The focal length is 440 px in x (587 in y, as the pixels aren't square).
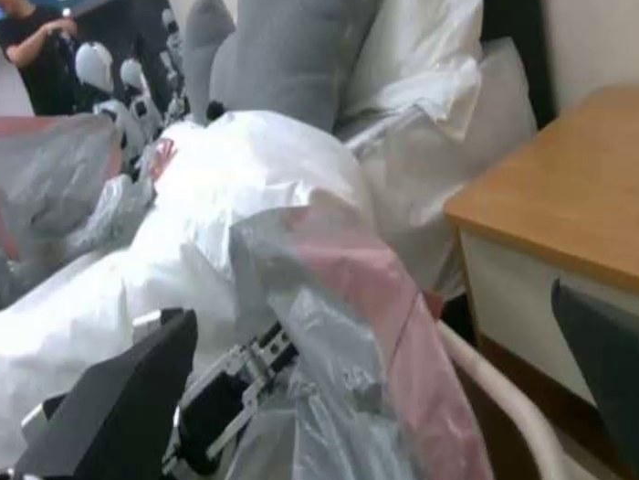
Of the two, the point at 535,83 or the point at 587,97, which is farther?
the point at 535,83

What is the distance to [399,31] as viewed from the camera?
0.719m

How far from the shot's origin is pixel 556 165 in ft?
1.741

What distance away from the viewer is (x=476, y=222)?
1.707 ft

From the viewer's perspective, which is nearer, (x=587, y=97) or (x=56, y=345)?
(x=56, y=345)

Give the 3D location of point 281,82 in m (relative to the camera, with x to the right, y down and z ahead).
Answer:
(-0.058, -0.183, 0.702)

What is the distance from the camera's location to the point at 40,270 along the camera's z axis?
2.263 feet

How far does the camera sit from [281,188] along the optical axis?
0.458 meters

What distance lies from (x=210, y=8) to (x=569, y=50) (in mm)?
1005

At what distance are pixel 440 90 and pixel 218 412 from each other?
1.717 ft

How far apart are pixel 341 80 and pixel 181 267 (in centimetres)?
34.6

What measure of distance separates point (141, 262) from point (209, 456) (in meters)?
0.345

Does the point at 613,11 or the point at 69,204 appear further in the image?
the point at 69,204

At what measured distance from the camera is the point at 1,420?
0.497 meters

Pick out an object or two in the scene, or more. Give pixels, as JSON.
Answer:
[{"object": "low cream-beige plastic trash can", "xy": [532, 458]}]

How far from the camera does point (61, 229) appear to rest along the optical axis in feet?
2.429

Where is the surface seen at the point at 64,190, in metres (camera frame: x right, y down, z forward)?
(-0.433, -0.062, 0.775)

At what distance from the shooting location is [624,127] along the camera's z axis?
1.721 ft
